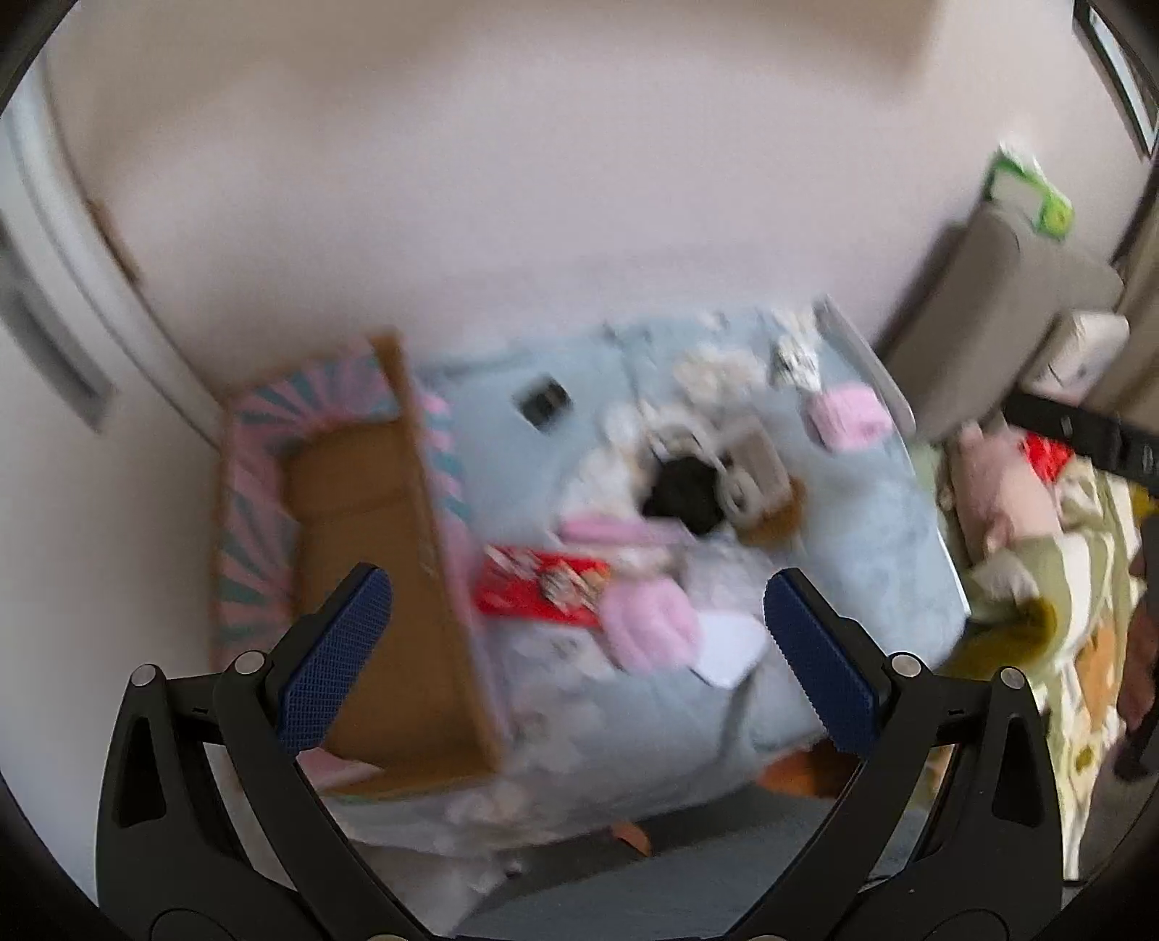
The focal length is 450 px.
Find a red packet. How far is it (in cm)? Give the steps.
Position in the image: (521, 583)
Edges: (479, 578), (600, 593)
Size in the image = √((600 − 479)² + (593 − 578)²) = 122 px
Actual size ≈ 8.7 cm
Depth = focal length × actual size ÷ size in the image = 450 × 8.7 ÷ 122 = 32.1 cm
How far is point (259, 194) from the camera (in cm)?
20.5
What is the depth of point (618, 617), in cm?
30.0
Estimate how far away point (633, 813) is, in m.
0.235
